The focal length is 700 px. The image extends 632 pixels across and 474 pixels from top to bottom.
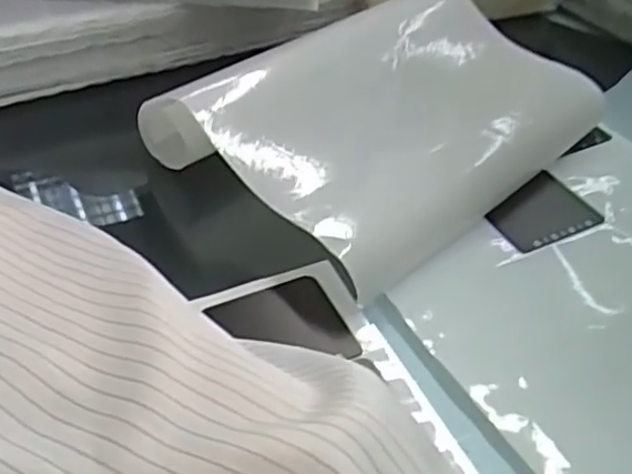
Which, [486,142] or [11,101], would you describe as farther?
[11,101]

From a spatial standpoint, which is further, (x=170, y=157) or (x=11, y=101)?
(x=11, y=101)

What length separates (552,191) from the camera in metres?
0.380

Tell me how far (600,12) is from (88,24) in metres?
0.371

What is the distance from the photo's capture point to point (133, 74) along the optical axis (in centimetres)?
44.3

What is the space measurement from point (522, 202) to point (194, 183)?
0.176m

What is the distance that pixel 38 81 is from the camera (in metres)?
0.418

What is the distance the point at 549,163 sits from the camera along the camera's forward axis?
0.381 metres

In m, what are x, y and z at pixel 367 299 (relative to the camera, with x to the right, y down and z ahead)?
(0.022, 0.027, 0.304)

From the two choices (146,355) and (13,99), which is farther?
(13,99)

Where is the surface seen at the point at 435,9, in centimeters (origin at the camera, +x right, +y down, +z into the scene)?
(7.4, -14.2, 43.4)

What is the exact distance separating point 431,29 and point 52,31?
0.735 feet

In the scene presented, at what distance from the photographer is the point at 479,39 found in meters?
0.410

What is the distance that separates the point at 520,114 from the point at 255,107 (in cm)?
14.6

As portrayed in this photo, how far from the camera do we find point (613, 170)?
385 mm

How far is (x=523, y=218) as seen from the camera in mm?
368

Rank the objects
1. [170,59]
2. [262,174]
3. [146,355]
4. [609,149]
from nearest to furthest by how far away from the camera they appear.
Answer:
1. [146,355]
2. [262,174]
3. [609,149]
4. [170,59]

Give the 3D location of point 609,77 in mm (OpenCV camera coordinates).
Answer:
(197, -107, 465)

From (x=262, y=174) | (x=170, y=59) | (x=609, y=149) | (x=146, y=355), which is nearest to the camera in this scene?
(x=146, y=355)

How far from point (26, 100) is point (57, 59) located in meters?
0.034

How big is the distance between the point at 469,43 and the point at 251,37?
5.47 inches

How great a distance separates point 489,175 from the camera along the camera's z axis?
0.359 m

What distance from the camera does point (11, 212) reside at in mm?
254
